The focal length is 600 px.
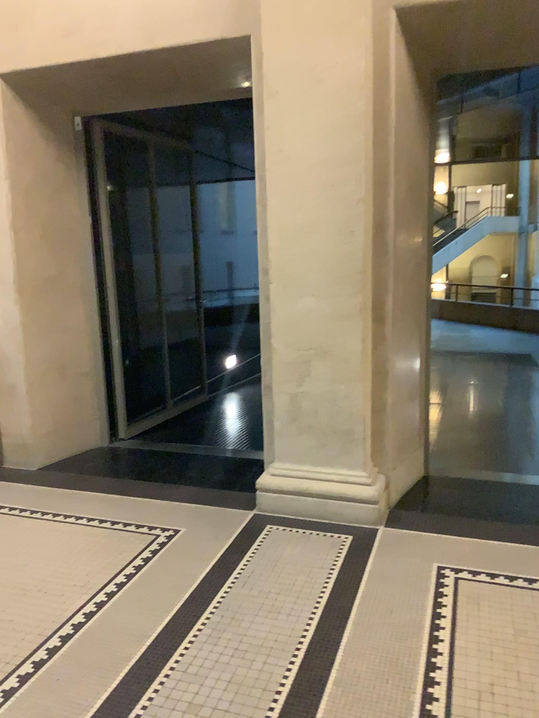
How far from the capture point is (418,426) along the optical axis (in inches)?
148

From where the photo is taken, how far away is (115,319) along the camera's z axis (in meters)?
4.68

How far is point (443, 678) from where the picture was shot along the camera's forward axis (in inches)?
82.6

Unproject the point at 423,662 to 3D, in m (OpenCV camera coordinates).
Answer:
(0.57, 1.13, 2.18)

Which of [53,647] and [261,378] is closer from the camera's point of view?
[53,647]

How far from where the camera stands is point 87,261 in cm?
456

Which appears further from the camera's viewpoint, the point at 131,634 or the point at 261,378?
the point at 261,378

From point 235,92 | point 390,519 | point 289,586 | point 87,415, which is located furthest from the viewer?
point 87,415

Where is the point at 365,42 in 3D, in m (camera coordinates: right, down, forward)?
(0.48, -1.55, 3.00)

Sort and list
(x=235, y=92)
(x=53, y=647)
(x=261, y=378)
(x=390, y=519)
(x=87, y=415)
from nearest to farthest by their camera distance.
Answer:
(x=53, y=647)
(x=390, y=519)
(x=261, y=378)
(x=235, y=92)
(x=87, y=415)

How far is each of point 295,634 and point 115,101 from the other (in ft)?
11.6

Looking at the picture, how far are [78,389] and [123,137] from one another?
1970mm

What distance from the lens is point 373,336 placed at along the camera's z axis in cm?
327

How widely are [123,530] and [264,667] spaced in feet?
4.52

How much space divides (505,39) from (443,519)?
265 centimetres

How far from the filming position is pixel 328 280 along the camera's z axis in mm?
3229

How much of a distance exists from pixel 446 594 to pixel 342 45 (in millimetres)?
2652

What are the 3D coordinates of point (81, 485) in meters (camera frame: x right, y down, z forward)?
(-1.22, 0.88, 3.92)

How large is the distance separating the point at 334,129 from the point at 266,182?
1.46 ft

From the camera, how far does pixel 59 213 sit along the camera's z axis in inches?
169

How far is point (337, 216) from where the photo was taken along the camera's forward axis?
3.15m

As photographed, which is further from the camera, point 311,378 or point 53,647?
point 311,378

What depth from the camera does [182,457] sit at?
440cm
